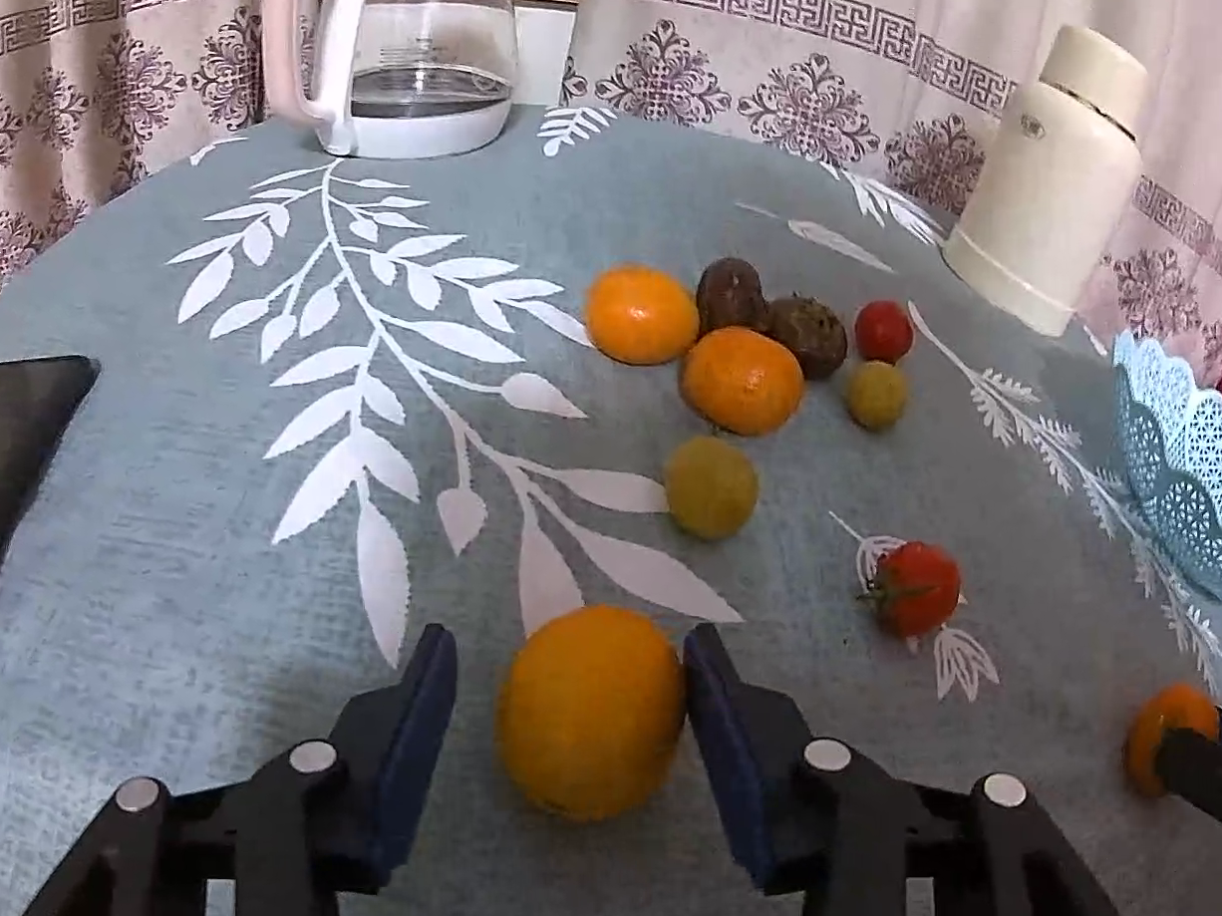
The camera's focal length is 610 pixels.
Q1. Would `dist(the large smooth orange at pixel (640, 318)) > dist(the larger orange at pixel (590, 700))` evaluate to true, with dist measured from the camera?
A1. yes

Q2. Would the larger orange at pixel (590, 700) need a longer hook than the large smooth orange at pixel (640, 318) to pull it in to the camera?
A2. no

